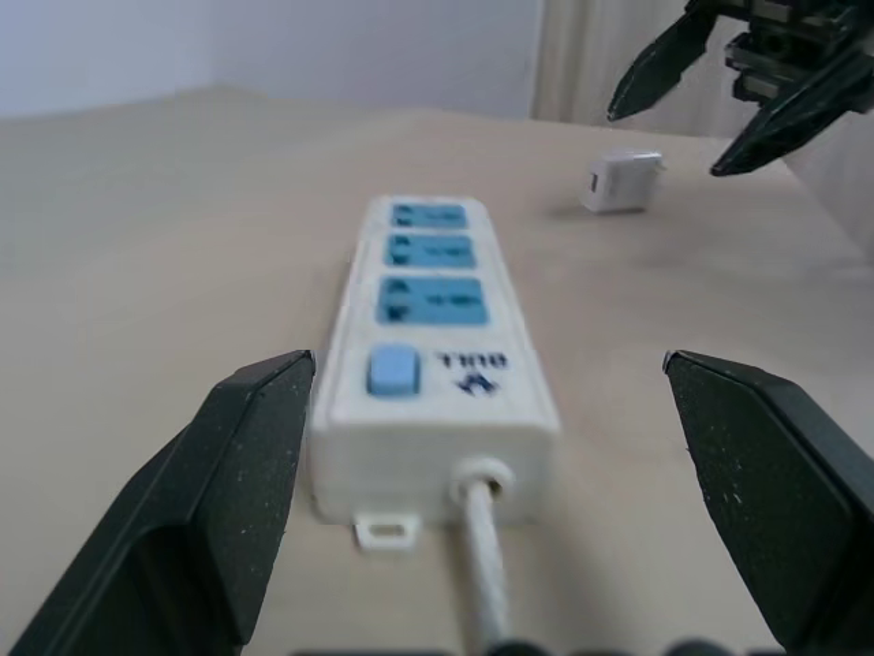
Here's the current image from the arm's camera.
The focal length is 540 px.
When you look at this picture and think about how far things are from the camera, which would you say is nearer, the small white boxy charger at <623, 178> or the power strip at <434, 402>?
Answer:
The power strip.
